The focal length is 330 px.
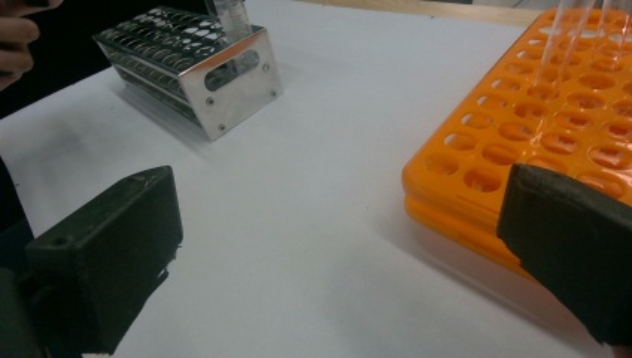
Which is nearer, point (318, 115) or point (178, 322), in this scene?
point (178, 322)

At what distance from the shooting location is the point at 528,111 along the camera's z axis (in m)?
0.198

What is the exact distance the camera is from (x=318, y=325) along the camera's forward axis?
0.179 meters

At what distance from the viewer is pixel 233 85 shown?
0.316 m

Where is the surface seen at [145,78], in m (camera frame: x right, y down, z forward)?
(-0.189, -0.111, 0.357)

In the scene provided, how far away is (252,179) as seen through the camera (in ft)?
0.903

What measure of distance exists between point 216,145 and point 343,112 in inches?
5.07

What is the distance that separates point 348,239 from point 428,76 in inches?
8.24

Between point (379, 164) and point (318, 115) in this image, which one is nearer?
point (379, 164)

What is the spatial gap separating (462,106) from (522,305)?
4.78 inches

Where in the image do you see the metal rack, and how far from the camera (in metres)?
(201,67), 0.287 metres

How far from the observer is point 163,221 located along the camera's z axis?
0.078 meters

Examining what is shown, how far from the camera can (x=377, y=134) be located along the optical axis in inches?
11.17

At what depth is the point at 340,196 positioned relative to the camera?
0.243 meters

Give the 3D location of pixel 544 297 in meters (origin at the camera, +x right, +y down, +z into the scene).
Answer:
(0.119, 0.062, 0.166)

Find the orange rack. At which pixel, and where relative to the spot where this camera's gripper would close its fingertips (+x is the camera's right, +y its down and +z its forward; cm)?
(538, 126), offset (11.9, -3.7, 7.2)

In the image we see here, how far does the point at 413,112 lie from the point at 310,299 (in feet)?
0.629

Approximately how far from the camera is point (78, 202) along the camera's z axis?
0.301 m

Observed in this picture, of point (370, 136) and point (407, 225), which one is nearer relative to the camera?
point (407, 225)
